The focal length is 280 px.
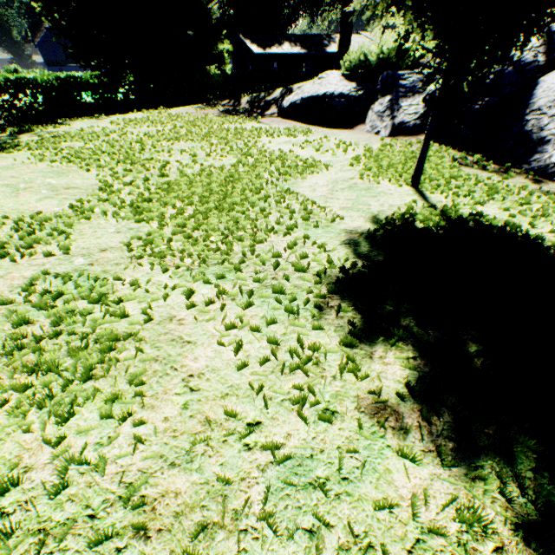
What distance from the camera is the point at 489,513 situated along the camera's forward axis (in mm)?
1188

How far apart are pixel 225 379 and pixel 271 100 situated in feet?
45.4

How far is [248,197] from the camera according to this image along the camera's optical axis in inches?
168

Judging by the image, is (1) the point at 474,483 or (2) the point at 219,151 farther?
(2) the point at 219,151

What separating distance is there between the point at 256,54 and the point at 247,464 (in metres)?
44.8

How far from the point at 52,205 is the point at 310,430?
4787 millimetres

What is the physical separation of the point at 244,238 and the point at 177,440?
7.39ft

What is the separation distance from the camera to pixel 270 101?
12.4 metres

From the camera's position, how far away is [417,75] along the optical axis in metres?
7.71

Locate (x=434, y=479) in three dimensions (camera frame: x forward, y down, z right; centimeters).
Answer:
(138, 101, 78)

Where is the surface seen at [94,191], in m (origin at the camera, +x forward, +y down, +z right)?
(4.63, -1.44, -3.05)

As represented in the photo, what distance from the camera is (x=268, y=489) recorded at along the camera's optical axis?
132 cm

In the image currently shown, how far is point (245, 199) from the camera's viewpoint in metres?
4.20

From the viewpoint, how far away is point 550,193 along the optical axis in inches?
167

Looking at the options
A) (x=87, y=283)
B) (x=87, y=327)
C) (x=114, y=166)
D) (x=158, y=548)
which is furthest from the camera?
(x=114, y=166)

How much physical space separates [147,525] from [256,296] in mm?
1635

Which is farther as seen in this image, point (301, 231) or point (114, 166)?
point (114, 166)

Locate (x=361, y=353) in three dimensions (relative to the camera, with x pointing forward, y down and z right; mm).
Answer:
(1957, 535, 590)

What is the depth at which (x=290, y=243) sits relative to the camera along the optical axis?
10.1 ft

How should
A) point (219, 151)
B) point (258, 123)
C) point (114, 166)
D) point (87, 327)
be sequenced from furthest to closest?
point (258, 123), point (219, 151), point (114, 166), point (87, 327)

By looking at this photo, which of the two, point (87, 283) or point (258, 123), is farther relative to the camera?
point (258, 123)

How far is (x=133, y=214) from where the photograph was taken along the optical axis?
12.5 ft

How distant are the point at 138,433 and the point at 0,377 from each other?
3.61 ft
